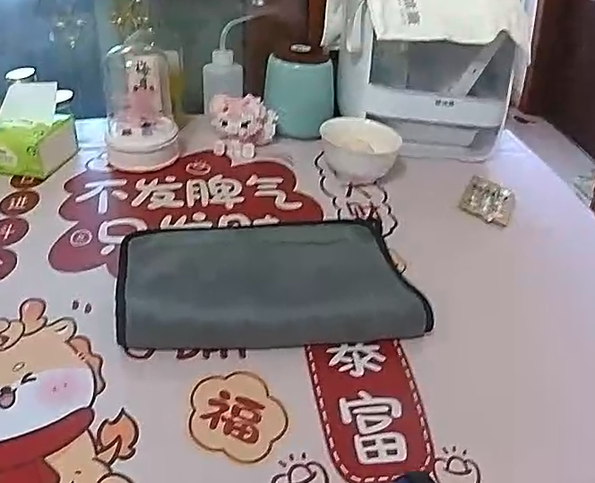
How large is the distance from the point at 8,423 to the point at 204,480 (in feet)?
0.566

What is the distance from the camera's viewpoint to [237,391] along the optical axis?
45.1cm

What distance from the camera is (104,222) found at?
2.077ft

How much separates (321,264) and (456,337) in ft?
0.530

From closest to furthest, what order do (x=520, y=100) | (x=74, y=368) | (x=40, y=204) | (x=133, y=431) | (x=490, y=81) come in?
(x=133, y=431) < (x=74, y=368) < (x=40, y=204) < (x=490, y=81) < (x=520, y=100)

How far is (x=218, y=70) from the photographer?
2.649 ft

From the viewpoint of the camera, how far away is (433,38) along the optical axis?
705mm

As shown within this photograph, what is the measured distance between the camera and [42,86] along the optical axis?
0.709 meters

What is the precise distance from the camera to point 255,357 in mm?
486

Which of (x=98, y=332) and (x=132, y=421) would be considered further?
(x=98, y=332)

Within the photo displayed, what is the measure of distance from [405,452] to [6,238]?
0.501 metres

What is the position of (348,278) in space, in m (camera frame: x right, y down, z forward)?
(0.053, 0.037, 0.568)

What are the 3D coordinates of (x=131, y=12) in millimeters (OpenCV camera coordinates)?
(-249, -384, 827)

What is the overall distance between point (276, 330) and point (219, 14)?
0.597m

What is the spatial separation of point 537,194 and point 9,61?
2.935ft

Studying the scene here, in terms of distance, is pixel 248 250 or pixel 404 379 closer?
pixel 404 379

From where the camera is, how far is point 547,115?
132.43 inches

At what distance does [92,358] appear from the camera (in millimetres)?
460

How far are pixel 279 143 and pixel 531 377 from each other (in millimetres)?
507

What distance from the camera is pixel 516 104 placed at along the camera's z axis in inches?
131.93

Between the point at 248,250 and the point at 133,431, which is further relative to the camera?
the point at 248,250

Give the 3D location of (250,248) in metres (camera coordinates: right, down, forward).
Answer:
(-0.051, 0.008, 0.602)

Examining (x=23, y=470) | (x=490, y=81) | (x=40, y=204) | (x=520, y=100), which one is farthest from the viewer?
(x=520, y=100)
